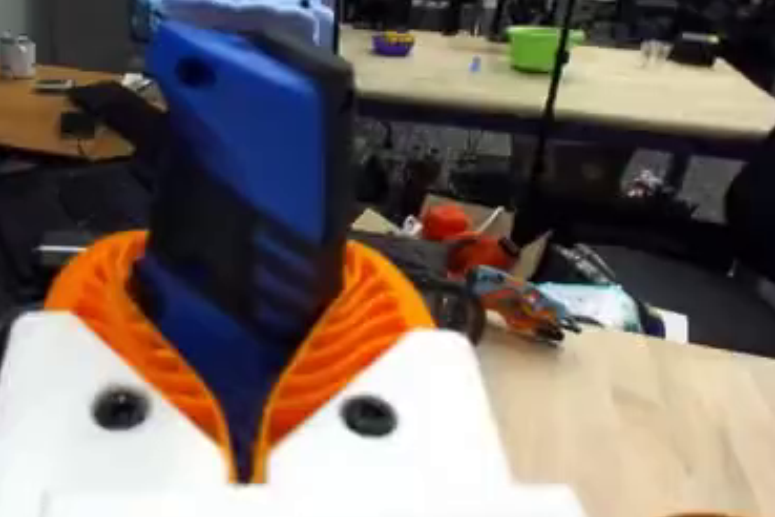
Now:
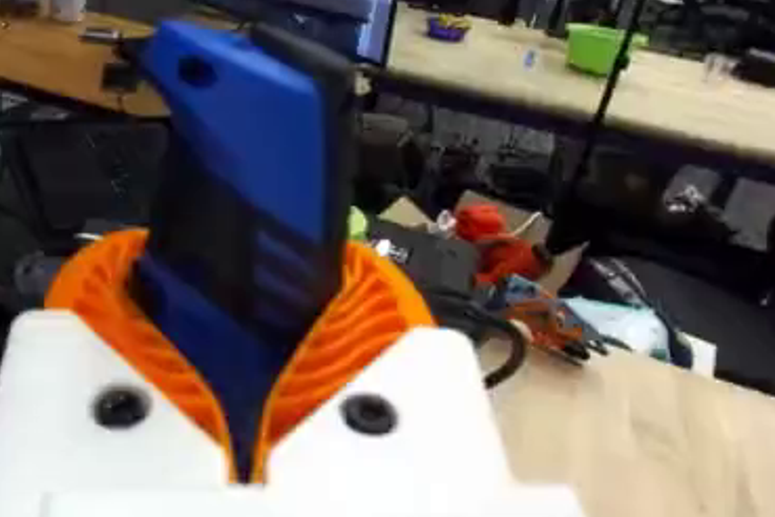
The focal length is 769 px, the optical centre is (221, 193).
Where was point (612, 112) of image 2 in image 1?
[560, 105]
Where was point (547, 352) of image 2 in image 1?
[521, 336]
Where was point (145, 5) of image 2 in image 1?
[94, 54]
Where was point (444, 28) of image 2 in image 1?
[390, 44]
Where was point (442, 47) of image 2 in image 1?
[389, 62]
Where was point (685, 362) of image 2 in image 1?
[658, 332]
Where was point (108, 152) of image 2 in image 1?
[71, 195]
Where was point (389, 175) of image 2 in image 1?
[353, 192]
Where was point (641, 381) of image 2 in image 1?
[617, 354]
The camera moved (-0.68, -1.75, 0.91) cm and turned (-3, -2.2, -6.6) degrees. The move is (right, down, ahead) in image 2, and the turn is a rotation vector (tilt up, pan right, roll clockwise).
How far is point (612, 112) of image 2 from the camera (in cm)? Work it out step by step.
Match in image 1: (560, 105)
Lens distortion: small
Without the rotation = (560, 105) rotated by (3, 2.2, 6.6) degrees = (609, 104)
Parallax in y = 104 - 112 = -8 px, too small to triangulate
Depth by eye ≈ 192.5 cm
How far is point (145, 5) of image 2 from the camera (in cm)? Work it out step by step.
Match in image 1: (94, 54)
Lens distortion: small
Without the rotation = (94, 54) rotated by (3, 2.2, 6.6) degrees = (142, 1)
Parallax in y = 1 - 5 = -4 px, too small to triangulate
Depth by eye ≈ 323.2 cm
